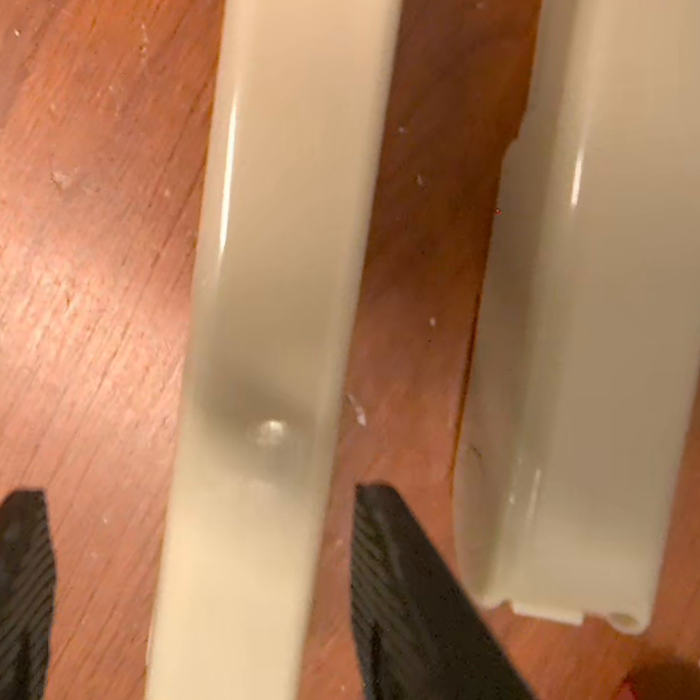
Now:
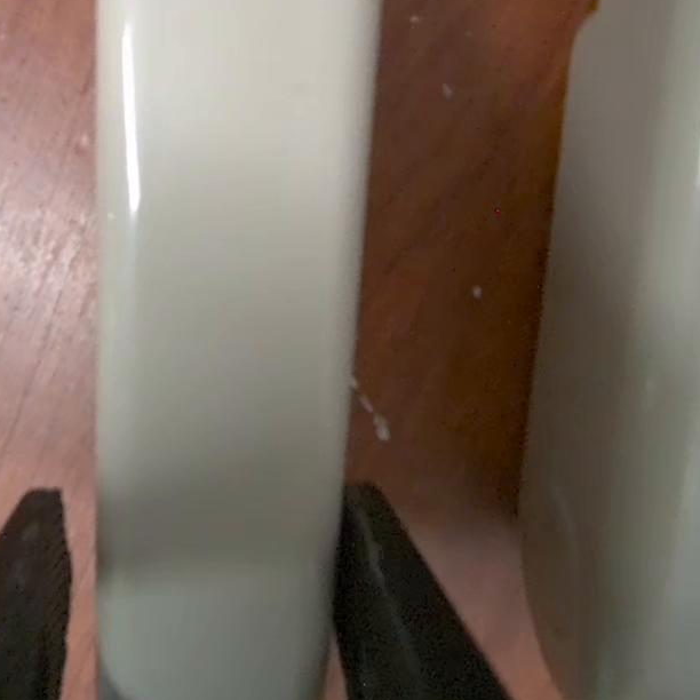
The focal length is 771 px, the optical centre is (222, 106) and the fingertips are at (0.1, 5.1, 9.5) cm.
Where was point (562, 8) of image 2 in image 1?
[497, 133]
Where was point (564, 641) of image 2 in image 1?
[476, 556]
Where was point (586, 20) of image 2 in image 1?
[510, 143]
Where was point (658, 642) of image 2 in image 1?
[532, 556]
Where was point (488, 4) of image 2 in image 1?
[451, 125]
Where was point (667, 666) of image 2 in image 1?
[536, 567]
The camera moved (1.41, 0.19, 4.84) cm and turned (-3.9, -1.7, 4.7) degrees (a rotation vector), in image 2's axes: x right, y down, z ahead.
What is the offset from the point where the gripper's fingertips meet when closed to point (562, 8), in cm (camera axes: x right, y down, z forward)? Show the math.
Match in image 1: (497, 133)
Lens distortion: small, but non-square pixels can throw off triangulation
Depth by eye ≈ 10.1 cm
Right of the camera = (x − centre x) × depth / focal length = (562 − 222) × 10.1 / 771 = 4.5 cm
Down from the camera = (y − centre y) × depth / focal length = (8 − 106) × 10.1 / 771 = -1.3 cm
Offset = (right, down, depth) − fingertips = (4.5, -1.3, 10.1) − (0.1, 5.1, 9.5) = (4.4, -6.4, 0.6) cm
Between the fingers? no
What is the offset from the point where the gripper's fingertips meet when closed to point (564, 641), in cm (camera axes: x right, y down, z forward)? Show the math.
Match in image 1: (476, 556)
Lens distortion: small
Without the rotation = (476, 556) rotated by (3.9, 1.7, -4.7) degrees = (525, 470)
Parallax in y = 470 − 641 = -171 px
Pixels from centre = 470 − 106 = 364 px
Depth = (focal length × move down − pixels from centre × move ahead) / parallax = (771 × 0.19 − 364 × 4.84) / (-171) = (146.49 − 1761.76) / (-171) = -1615.27 / (-171) = 9.4 cm
Right of the camera ≈ 4.2 cm
Down from the camera ≈ 6.1 cm
Offset = (right, down, depth) − fingertips = (4.2, 6.1, 9.4) − (0.1, 5.1, 9.5) = (4.1, 1.0, -0.1) cm
Between the fingers? maybe
